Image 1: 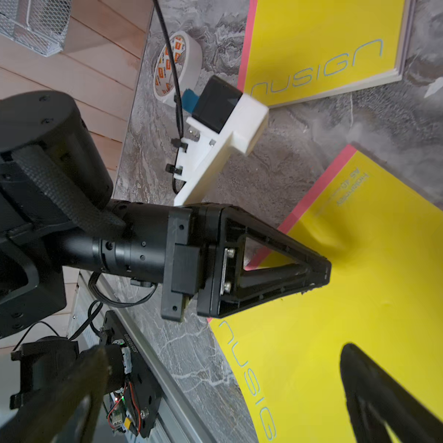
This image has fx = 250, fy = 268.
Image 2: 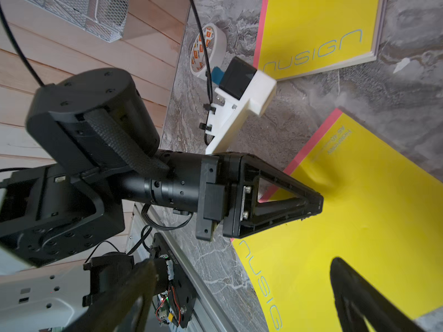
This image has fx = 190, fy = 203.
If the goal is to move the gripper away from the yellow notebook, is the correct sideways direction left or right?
left
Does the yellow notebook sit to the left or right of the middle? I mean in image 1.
right
